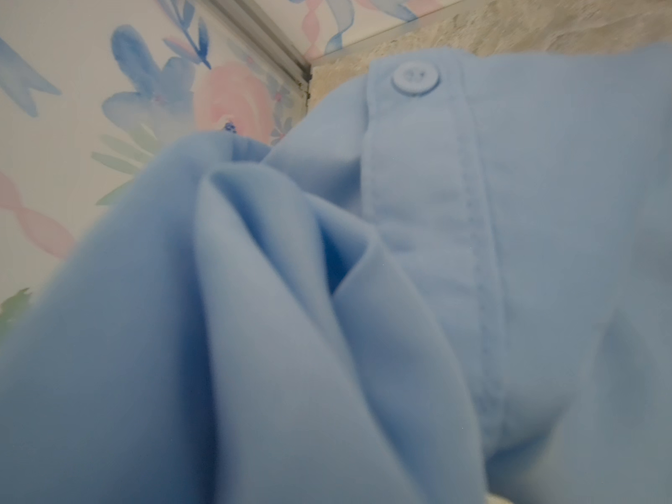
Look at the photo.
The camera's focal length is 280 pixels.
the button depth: 8.4 centimeters
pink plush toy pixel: not in the image
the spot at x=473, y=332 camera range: 5.9 centimeters
